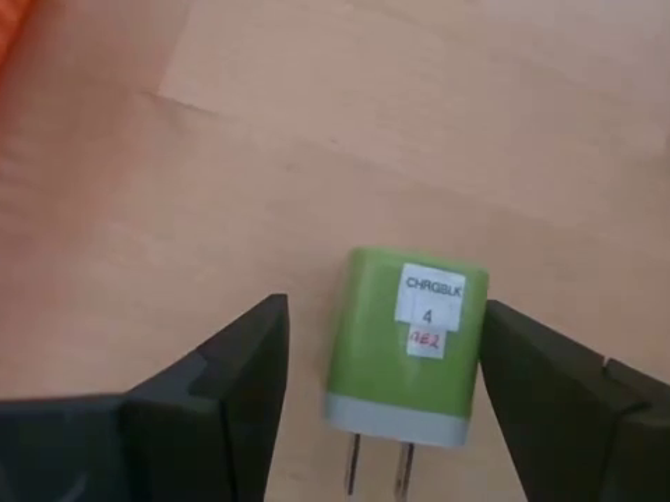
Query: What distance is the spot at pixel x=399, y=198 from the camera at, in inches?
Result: About 5.0 inches
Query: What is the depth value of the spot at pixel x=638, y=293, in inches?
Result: About 5.0 inches
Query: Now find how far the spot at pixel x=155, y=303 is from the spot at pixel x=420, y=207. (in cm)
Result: About 7.6 centimetres
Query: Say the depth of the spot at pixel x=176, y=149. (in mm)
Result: About 124 millimetres
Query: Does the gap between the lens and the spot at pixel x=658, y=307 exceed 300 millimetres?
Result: No
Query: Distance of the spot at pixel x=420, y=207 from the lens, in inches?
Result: About 5.0 inches
